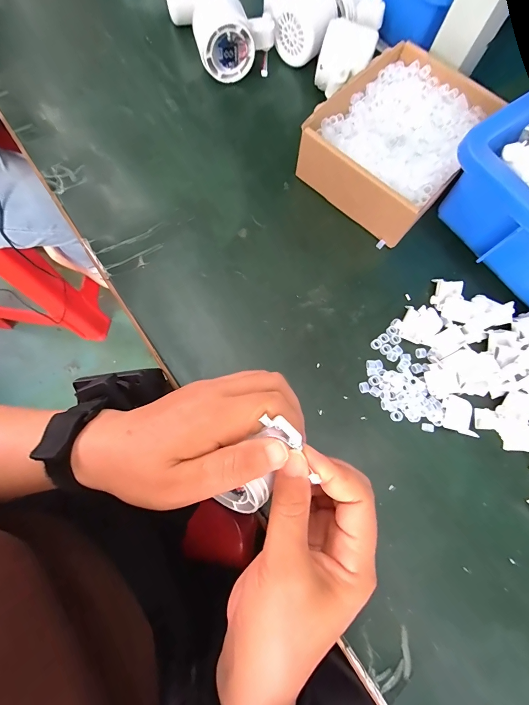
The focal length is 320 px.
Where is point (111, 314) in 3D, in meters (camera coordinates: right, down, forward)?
(-0.503, -0.124, 1.053)

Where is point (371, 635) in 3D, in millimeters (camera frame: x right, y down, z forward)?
(77, 205, 232)

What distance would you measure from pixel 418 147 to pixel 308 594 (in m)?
0.39

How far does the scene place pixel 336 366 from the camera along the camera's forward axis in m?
0.28

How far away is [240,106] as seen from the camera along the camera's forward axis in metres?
0.39

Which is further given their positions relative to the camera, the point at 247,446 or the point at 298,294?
the point at 298,294

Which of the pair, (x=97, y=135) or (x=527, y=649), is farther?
(x=97, y=135)

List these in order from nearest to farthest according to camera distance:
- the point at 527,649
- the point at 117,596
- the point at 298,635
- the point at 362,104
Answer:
the point at 298,635 < the point at 527,649 < the point at 117,596 < the point at 362,104

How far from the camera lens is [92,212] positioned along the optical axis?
0.31 m

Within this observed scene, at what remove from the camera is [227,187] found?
1.069 ft

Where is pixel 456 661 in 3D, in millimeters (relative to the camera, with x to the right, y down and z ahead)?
(137, 221, 229)

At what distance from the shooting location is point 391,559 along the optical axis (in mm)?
249

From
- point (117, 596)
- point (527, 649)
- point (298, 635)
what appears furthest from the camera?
point (117, 596)

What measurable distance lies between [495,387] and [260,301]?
214mm

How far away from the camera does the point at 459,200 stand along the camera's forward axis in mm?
292

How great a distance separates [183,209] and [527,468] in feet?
1.28

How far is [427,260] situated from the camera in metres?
0.32

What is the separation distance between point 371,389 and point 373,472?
6.8 centimetres

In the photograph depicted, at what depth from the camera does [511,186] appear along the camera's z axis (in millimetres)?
264

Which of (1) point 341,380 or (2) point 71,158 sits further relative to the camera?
(2) point 71,158

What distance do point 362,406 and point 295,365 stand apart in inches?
2.63

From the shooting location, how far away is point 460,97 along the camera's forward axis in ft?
1.04

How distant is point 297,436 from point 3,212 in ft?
1.96
